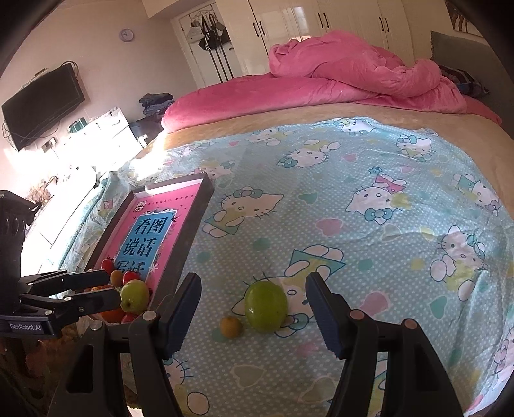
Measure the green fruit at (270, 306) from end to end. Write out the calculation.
Physical span: about 4.1 cm
Edges: (244, 306), (287, 306)
Span in pixels = 287 - 244 = 43 px
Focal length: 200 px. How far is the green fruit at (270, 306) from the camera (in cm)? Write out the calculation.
Depth = focal length * physical span / span in pixels = 200 * 4.1 / 43 = 19.1 cm
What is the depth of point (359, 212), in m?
0.242
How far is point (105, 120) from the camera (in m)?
1.051
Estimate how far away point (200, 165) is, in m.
0.453
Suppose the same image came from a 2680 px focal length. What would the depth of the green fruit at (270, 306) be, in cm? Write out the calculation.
Depth = focal length * physical span / span in pixels = 2680 * 4.1 / 43 = 255.5 cm
